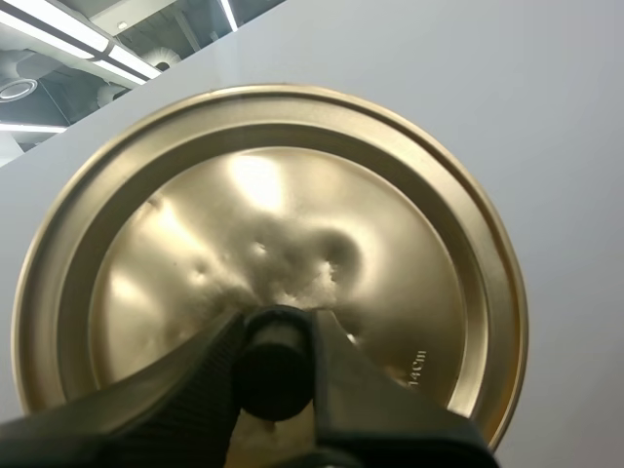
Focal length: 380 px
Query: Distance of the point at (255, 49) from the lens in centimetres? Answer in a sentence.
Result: The depth is 39.7 centimetres.
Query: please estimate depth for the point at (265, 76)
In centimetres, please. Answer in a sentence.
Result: The depth is 39.5 centimetres.
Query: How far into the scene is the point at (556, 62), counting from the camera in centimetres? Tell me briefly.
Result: 39.0 centimetres.
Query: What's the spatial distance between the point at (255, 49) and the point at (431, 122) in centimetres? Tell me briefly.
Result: Straight line: 19.9 centimetres.
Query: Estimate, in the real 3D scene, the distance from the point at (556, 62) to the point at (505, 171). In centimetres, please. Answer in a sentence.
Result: It's about 12.6 centimetres.
